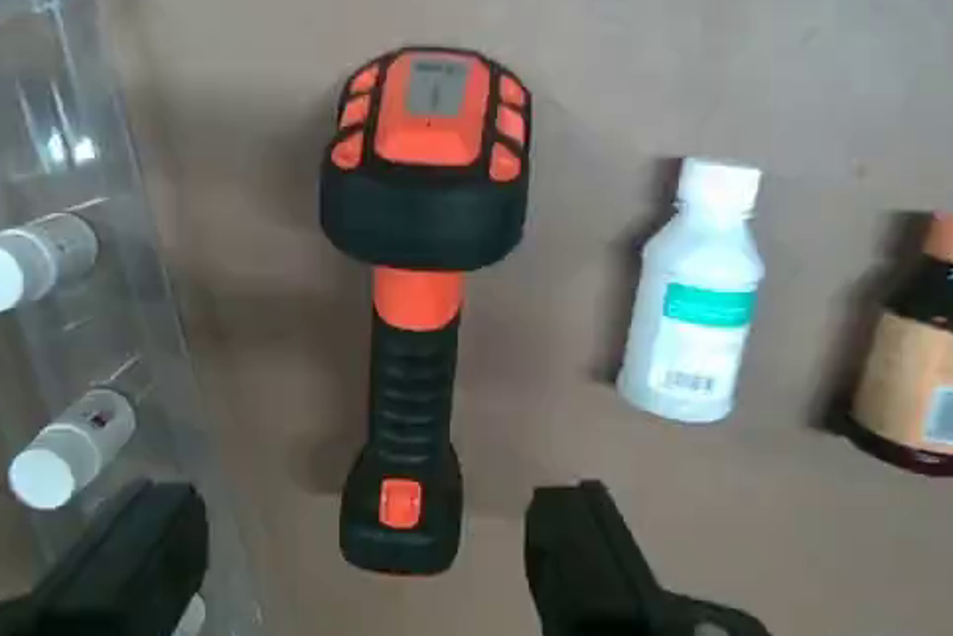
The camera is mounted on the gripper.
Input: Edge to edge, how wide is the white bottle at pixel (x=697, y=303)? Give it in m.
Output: Edge to edge, the white bottle at pixel (x=697, y=303) spans 0.041 metres.
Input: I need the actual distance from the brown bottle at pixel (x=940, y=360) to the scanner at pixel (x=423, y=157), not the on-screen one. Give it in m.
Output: The distance of the brown bottle at pixel (x=940, y=360) from the scanner at pixel (x=423, y=157) is about 0.213 metres.
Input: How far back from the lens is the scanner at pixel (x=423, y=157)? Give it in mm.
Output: The scanner at pixel (x=423, y=157) appears at a camera distance of 241 millimetres.
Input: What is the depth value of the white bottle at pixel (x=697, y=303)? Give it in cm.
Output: The white bottle at pixel (x=697, y=303) lies at roughly 28.5 centimetres from the camera.
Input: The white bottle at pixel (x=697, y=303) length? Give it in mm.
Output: The longest side of the white bottle at pixel (x=697, y=303) is approximately 99 millimetres.
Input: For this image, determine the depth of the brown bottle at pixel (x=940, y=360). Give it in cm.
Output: Seen from the camera, the brown bottle at pixel (x=940, y=360) lies at a depth of 28.6 centimetres.
